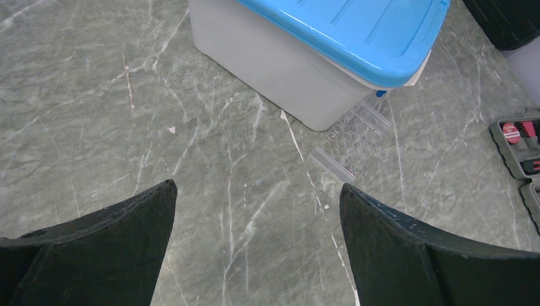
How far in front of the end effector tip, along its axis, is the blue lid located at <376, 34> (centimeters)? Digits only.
21.4
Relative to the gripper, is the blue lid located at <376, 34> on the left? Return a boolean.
False
